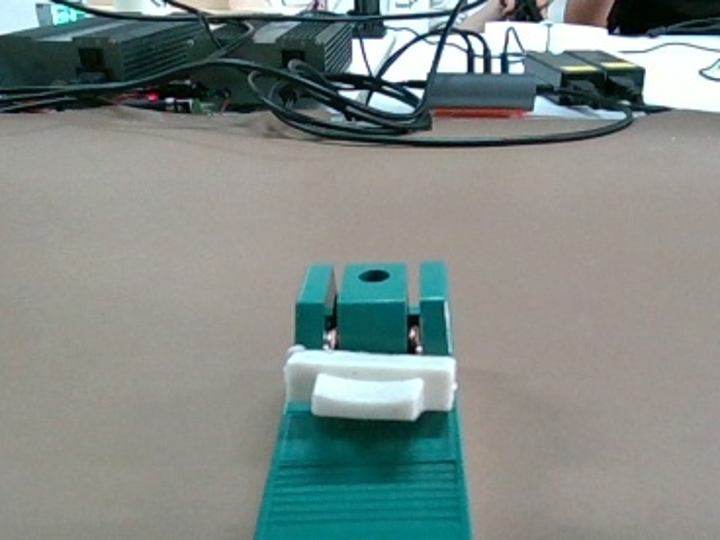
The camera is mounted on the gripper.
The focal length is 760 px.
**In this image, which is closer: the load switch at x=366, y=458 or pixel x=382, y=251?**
The load switch at x=366, y=458, I think.

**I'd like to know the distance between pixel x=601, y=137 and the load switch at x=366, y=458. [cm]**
44.6 centimetres or so.

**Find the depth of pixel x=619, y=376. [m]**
Maybe 0.245 metres.

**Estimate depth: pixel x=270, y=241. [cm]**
Its depth is about 37.7 centimetres.

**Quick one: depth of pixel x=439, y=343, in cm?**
The depth is 19.6 centimetres.

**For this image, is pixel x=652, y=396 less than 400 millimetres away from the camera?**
yep

